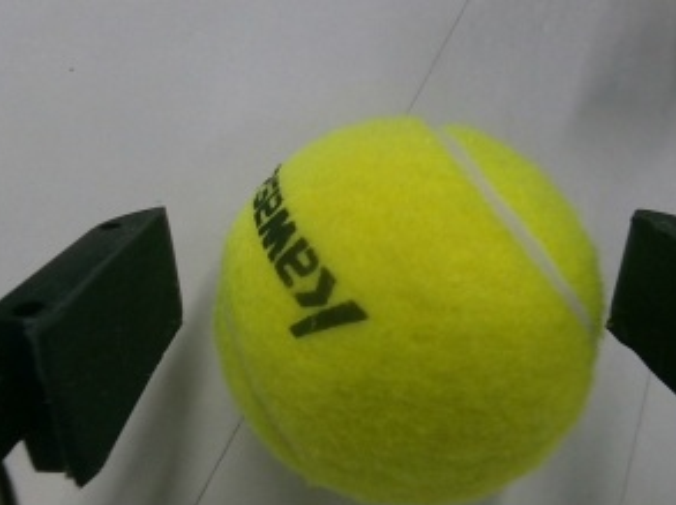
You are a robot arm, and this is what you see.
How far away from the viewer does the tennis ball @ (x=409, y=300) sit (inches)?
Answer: 2.3
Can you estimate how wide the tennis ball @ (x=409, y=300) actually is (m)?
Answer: 0.054
